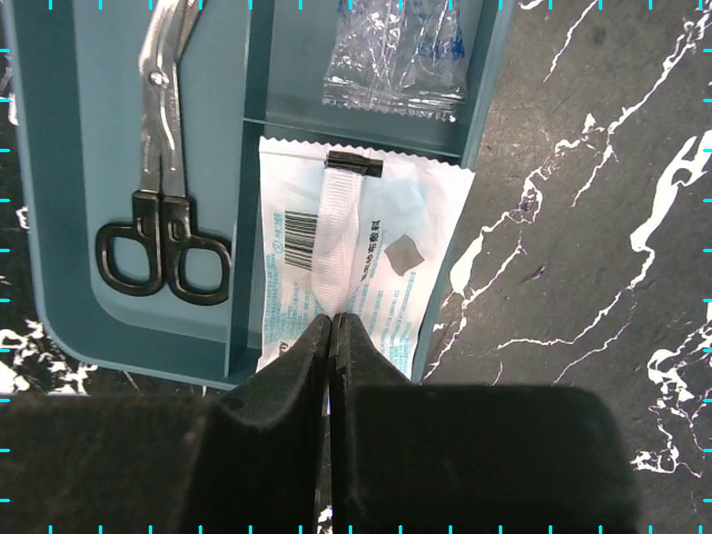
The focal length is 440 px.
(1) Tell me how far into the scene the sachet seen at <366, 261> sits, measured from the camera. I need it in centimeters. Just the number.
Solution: 14.0
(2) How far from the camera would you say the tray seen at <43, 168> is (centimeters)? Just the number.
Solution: 16.0
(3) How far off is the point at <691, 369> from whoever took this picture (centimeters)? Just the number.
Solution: 19.2
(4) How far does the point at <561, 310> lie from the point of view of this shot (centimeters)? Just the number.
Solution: 18.7
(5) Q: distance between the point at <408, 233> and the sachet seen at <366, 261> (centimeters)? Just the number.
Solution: 1.6
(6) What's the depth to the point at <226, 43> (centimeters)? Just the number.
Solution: 16.0
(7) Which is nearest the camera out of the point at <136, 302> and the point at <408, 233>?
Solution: point at <408, 233>
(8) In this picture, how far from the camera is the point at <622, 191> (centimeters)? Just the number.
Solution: 16.8
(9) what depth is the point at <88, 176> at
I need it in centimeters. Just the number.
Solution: 18.1
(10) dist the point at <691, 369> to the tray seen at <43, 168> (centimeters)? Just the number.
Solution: 27.9
